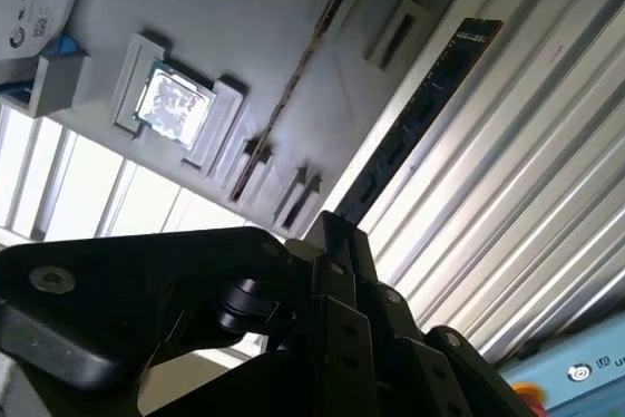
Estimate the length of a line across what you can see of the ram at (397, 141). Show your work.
True size ≈ 7.8 cm
Endpoints: (344, 217), (484, 21)
Apparent size = √((484 − 344)² + (217 − 21)²) = 241 px
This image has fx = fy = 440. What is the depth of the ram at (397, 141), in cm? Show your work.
Distance = focal length × true size / apparent size = 440 × 7.8 / 241 = 14.2 cm
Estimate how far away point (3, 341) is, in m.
0.066
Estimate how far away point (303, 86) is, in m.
0.253
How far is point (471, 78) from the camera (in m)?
0.258
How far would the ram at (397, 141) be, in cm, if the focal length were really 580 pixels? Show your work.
Distance = focal length × true size / apparent size = 580 × 7.8 / 241 = 18.8 cm
